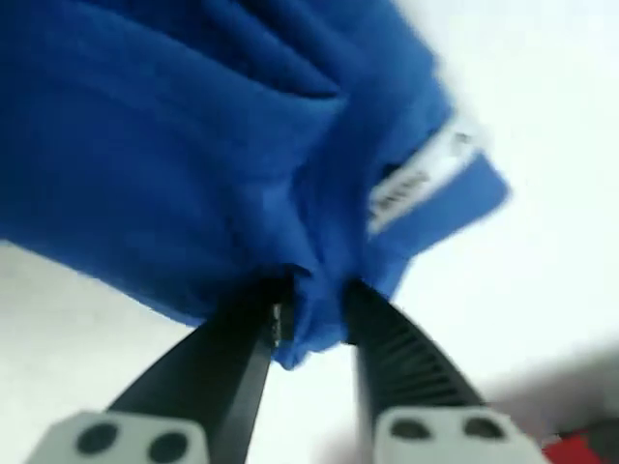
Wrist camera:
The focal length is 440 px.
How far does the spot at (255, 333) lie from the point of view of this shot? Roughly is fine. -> 11 cm.
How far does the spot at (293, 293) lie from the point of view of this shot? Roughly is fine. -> 13 cm.
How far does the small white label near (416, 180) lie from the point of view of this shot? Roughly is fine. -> 11 cm.
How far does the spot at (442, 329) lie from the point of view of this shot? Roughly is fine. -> 14 cm.
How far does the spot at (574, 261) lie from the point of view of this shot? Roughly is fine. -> 13 cm.
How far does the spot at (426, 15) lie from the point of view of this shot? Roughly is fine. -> 10 cm.
